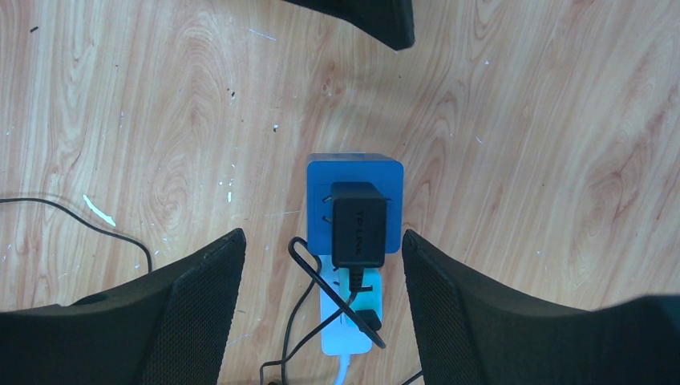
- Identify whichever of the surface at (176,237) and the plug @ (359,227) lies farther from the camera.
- The surface at (176,237)
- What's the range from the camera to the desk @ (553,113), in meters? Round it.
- 0.30 m
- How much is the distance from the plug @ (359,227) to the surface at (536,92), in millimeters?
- 233 mm
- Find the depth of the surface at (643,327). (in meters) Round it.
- 0.04 m
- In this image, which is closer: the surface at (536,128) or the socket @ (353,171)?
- The socket @ (353,171)
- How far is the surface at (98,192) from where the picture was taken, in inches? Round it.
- 11 in
